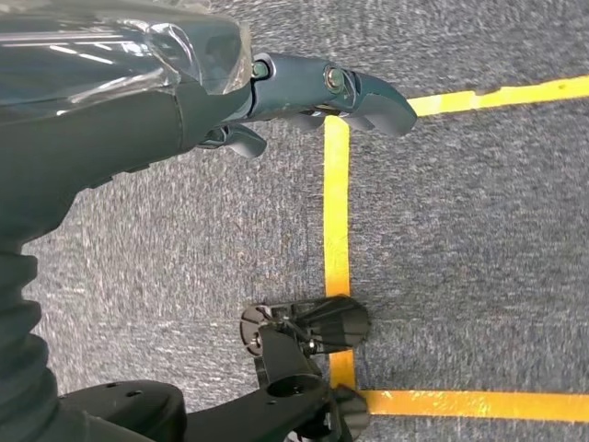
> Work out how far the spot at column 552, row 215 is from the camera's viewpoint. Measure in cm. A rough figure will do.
55 centimetres from the camera.
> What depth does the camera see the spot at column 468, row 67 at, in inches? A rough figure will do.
23 inches or so.
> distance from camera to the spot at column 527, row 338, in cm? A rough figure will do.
Maybe 56 centimetres.
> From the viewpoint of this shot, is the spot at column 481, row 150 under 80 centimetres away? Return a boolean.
True
